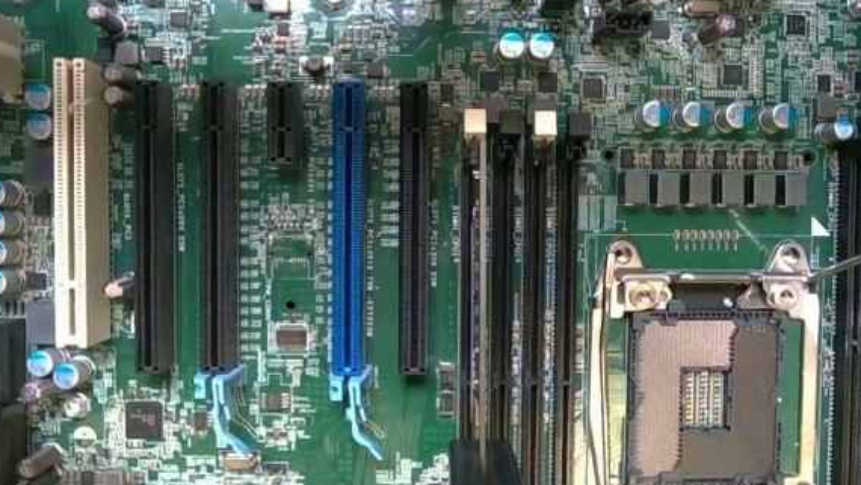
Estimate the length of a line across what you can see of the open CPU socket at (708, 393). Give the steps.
True size ≈ 7.8 cm
Edge pixels: (590, 392), (820, 394)
Size in pixels = sqrt((820 - 590)^2 + (394 - 392)^2) = 230 px
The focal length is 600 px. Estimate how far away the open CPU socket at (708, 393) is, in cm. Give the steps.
Distance = focal length * true size / size in pixels = 600 * 7.8 / 230 = 20.3 cm
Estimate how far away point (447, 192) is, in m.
0.192
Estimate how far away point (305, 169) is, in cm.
19.1
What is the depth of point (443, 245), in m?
0.192
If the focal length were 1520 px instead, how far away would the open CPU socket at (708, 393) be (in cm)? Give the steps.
Distance = focal length * true size / size in pixels = 1520 * 7.8 / 230 = 51.5 cm
